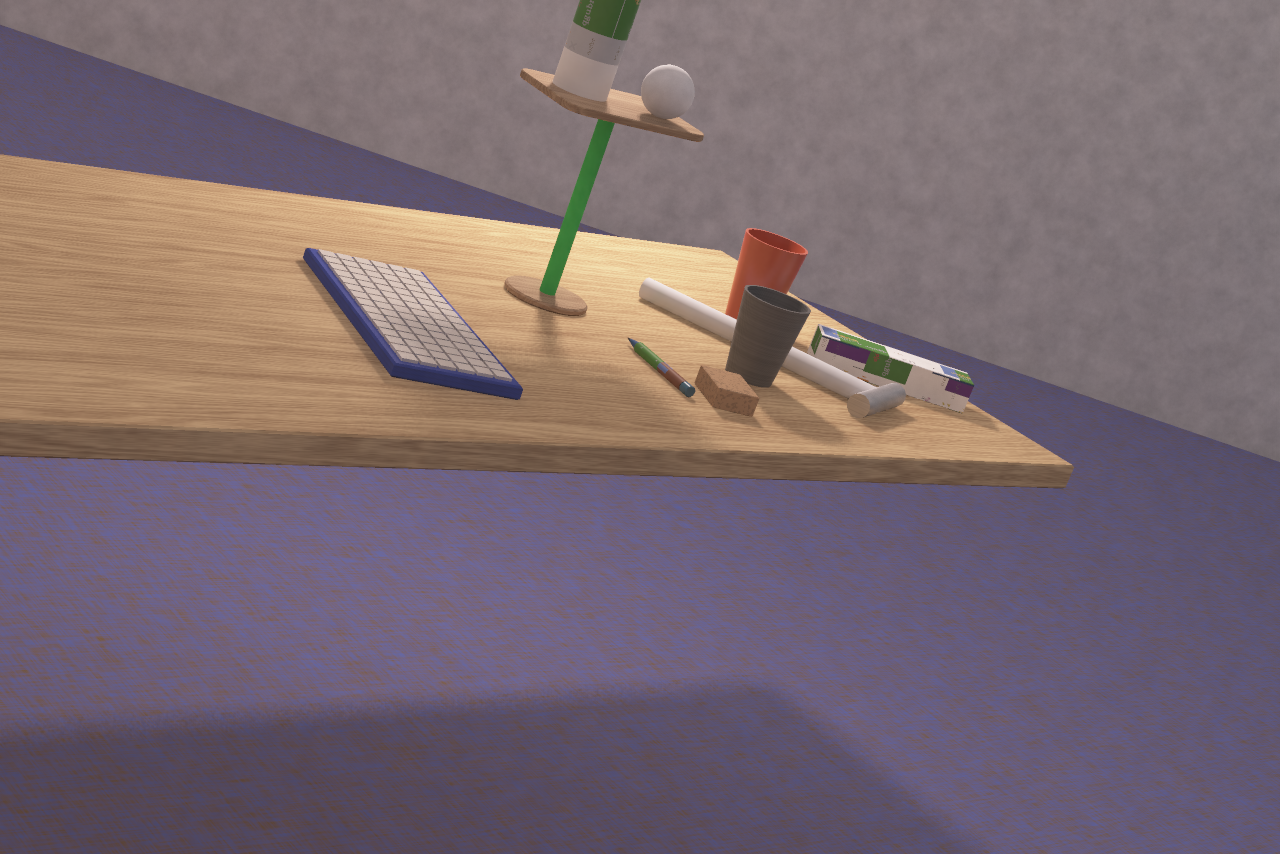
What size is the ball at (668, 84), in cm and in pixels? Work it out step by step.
Physical size ≈ 5.5 cm
Endpoints: (668, 65), (668, 118)
Size in the image = 118 - 65 = 53 px
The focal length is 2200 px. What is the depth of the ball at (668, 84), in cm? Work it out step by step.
Depth = focal length · physical size / size in the image = 2200 · 5.5 / 53 = 228.3 cm
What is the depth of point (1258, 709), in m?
3.88
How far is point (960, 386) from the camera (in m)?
2.53
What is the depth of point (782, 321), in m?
2.32
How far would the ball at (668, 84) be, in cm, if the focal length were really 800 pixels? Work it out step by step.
Depth = focal length · physical size / size in the image = 800 · 5.5 / 53 = 83.0 cm
